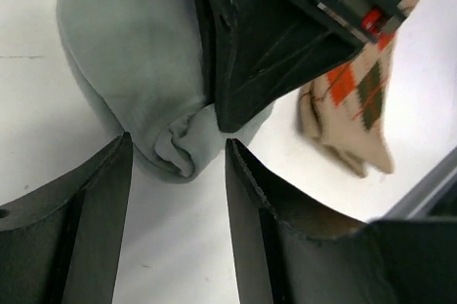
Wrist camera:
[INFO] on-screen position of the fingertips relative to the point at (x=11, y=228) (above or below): above
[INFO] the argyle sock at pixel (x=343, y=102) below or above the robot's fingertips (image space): above
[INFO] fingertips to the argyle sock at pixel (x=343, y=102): 15.7 centimeters
